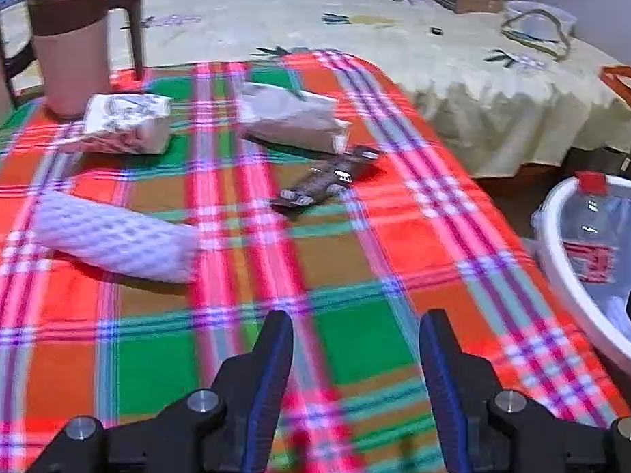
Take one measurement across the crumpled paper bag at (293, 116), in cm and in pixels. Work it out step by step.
Physical size ≈ 4.2 cm
Endpoints: (287, 145), (298, 93)
Size in pixels = √((298 - 287)² + (145 - 93)²) = 53 px
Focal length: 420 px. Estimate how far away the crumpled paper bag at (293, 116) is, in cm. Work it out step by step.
Distance from the camera = focal length × physical size / size in pixels = 420 × 4.2 / 53 = 33.3 cm
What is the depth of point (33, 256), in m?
0.212
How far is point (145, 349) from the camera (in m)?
0.185
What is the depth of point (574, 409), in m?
0.183
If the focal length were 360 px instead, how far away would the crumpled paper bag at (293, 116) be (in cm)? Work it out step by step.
Distance from the camera = focal length × physical size / size in pixels = 360 × 4.2 / 53 = 28.5 cm
